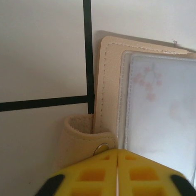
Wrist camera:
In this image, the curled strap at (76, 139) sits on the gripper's left.
